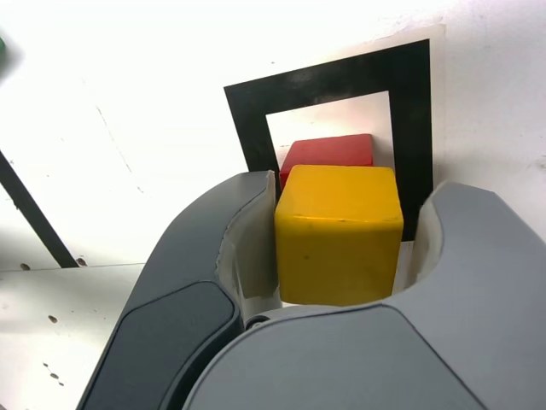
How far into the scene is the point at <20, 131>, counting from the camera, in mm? 214
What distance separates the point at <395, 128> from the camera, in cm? 16.5
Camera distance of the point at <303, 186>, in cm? 12.1
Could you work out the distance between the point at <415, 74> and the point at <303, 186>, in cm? 8.1
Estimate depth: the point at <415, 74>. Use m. 0.151
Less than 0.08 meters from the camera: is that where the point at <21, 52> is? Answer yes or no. No
